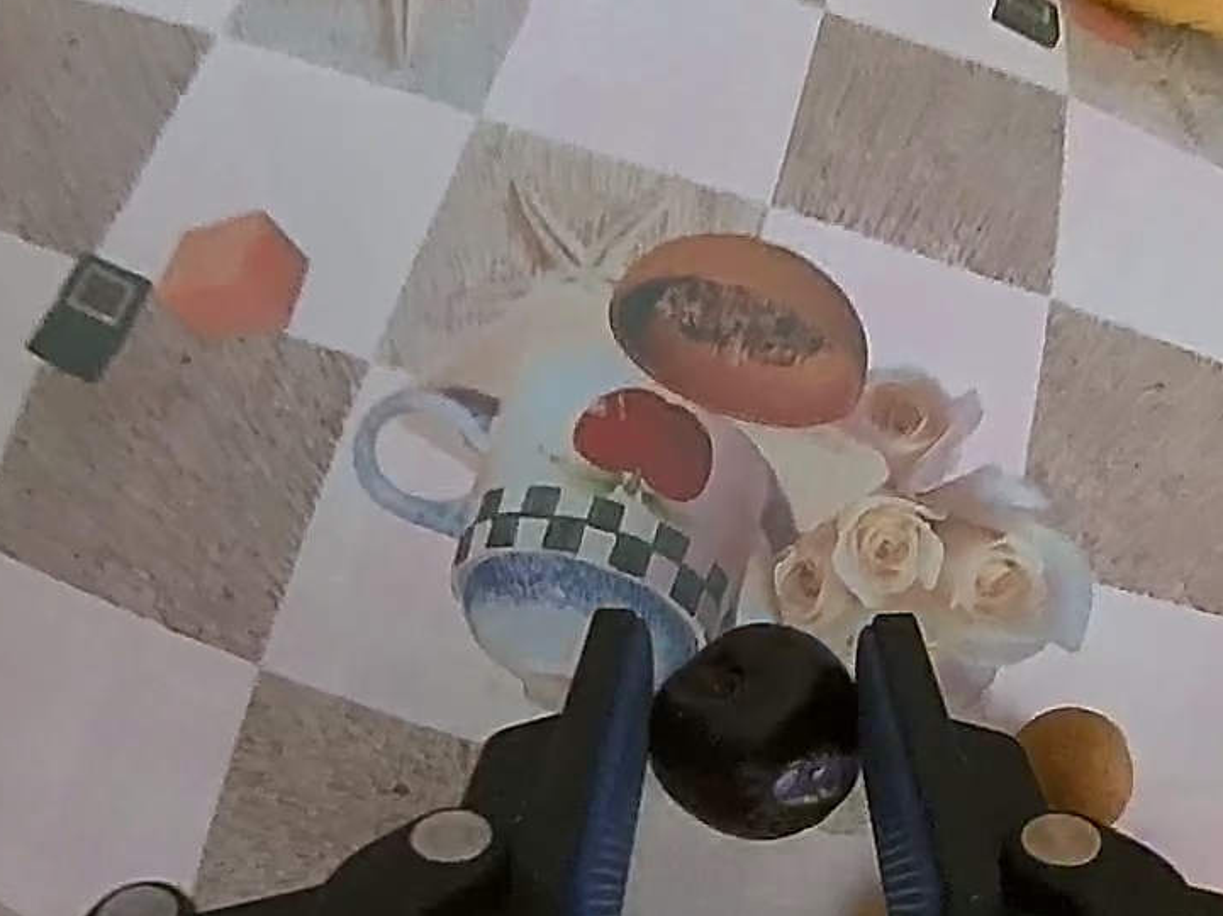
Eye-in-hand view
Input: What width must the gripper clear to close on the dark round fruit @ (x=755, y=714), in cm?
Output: Close to 2.6 centimetres.
